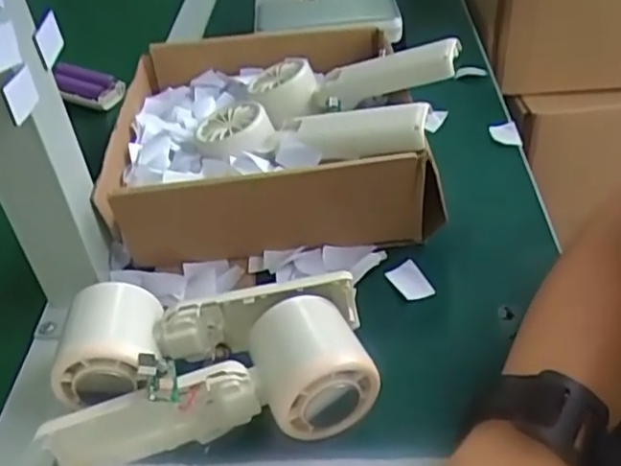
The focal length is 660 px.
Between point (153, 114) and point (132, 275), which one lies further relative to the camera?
point (153, 114)

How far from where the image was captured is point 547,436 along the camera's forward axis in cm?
26.5

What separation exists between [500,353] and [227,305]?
0.538 ft

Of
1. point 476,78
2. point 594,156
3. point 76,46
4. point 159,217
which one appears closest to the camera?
point 159,217

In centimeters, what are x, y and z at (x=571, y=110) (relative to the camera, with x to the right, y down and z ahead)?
(28.3, -13.2, 71.5)

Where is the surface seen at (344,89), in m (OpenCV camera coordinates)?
(0.025, -0.106, 0.487)

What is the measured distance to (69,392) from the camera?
347mm

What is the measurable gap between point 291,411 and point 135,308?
0.346 feet

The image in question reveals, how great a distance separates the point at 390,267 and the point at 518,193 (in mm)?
134

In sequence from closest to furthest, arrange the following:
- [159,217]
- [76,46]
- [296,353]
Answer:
[296,353] < [159,217] < [76,46]

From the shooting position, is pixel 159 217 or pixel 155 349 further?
pixel 159 217

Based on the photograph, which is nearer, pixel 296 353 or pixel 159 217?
pixel 296 353

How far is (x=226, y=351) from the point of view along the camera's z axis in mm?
381

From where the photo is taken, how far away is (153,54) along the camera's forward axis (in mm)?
552

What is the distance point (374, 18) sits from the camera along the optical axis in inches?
24.92

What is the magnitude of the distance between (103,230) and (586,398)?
30.1 centimetres

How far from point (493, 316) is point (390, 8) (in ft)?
1.12

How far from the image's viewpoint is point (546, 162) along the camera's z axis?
0.80m

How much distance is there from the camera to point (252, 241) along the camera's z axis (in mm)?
434

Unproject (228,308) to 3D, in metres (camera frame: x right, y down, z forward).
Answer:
(-0.045, 0.041, 0.361)

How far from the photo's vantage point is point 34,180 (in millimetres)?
373

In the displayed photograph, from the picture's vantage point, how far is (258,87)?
505 mm

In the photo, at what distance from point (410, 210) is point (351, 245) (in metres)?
0.05
